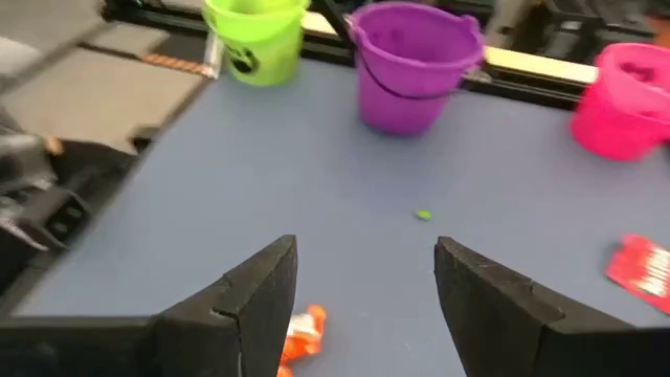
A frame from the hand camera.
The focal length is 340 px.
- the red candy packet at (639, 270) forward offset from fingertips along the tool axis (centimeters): 21.6
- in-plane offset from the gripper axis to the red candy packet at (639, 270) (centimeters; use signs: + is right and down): [31.8, 15.5]
